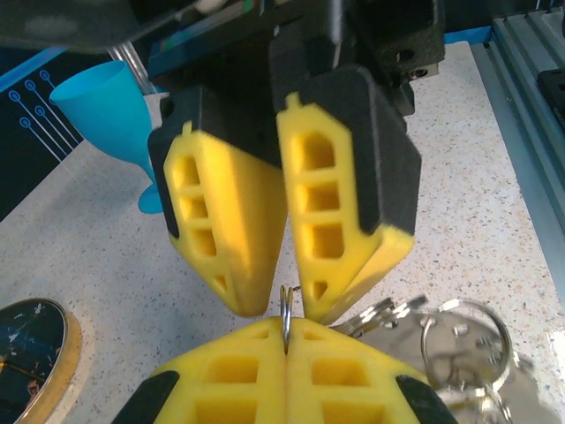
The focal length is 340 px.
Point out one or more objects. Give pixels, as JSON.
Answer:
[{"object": "thin double-wire keyring", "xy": [285, 305]}]

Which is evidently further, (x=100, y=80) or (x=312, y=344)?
(x=100, y=80)

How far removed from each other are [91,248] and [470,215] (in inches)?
16.83

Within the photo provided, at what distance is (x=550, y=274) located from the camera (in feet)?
0.834

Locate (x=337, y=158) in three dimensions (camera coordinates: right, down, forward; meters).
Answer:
(0.013, -0.013, 0.082)

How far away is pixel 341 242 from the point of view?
9.3 centimetres

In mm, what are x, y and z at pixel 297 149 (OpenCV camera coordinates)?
(4, -16, 88)

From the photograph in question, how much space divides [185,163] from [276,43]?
4.7 centimetres

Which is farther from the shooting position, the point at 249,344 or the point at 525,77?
the point at 525,77

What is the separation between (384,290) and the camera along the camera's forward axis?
281 mm

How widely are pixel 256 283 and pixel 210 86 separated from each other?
0.225ft

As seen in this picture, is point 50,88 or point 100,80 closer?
point 100,80

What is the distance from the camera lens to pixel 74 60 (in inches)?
26.11

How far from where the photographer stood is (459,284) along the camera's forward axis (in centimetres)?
26.7

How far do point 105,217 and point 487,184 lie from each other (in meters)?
0.460

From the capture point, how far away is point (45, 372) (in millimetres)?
289

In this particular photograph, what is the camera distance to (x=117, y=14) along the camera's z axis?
87mm

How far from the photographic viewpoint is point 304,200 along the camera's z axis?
3.57 inches
